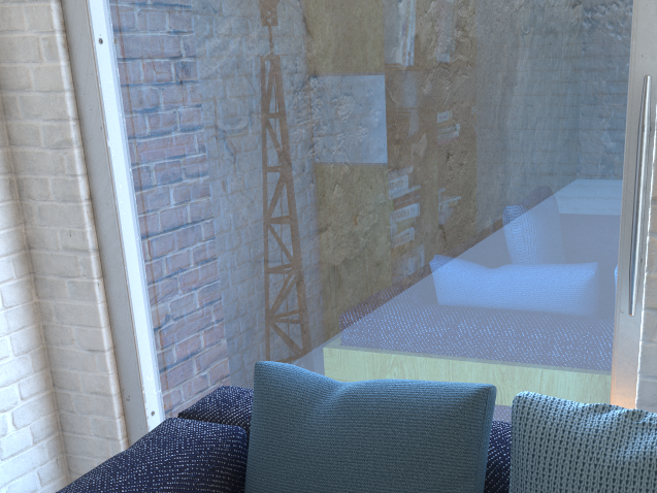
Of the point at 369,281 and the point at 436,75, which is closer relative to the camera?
the point at 436,75

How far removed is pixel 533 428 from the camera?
1605mm

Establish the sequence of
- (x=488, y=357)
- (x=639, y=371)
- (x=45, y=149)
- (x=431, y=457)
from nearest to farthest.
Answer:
(x=431, y=457) < (x=639, y=371) < (x=488, y=357) < (x=45, y=149)

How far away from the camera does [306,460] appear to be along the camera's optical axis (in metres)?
1.76

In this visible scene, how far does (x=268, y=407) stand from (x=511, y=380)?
73cm

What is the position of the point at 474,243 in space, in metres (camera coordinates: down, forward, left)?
(-0.01, 2.25, -0.36)

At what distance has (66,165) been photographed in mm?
2647

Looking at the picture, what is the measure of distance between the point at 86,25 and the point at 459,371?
134cm

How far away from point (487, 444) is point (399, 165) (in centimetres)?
84

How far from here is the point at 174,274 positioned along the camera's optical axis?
8.81 feet

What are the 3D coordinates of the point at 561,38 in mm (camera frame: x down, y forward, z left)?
(-454, 2072, -519)

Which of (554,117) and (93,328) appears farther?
(93,328)

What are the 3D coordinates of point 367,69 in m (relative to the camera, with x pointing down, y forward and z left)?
(-0.42, 2.29, -0.10)

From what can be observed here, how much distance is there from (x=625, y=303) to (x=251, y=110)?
1.08m

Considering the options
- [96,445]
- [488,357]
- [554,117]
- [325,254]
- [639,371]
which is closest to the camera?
[639,371]

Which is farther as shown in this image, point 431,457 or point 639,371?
point 639,371

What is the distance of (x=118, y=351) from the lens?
2.76 metres

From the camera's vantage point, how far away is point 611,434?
156 cm

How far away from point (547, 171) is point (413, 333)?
549 mm

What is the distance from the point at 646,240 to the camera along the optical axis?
2001mm

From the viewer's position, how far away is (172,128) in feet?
8.47

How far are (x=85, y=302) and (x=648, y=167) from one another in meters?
1.64

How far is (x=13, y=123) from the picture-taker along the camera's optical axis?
2.70 metres
